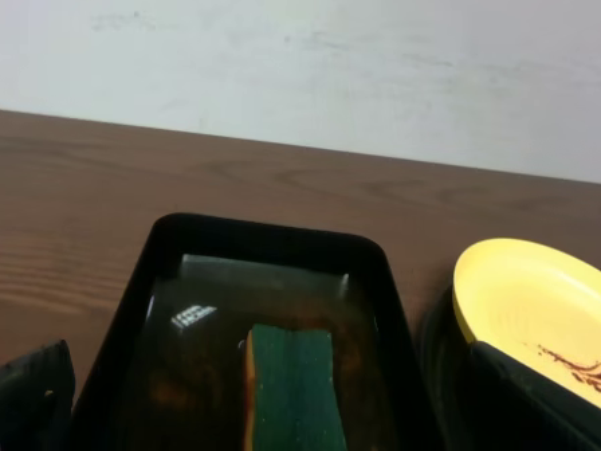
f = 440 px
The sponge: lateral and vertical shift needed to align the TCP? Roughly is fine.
right by 2 cm; down by 12 cm
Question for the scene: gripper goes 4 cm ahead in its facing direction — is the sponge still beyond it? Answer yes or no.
yes
